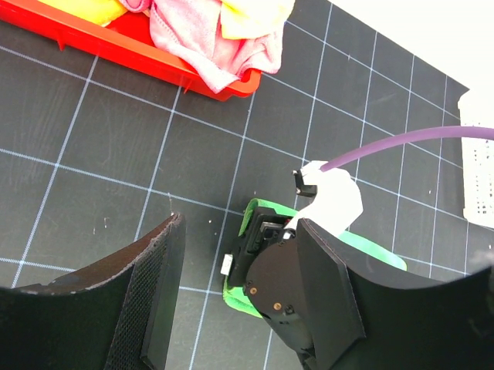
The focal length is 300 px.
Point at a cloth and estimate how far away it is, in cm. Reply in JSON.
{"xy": [245, 18], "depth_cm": 33.4}
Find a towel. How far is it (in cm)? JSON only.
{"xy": [184, 26], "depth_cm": 34.4}
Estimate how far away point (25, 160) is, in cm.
32.4
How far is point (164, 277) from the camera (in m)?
0.109
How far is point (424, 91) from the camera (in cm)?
61.7
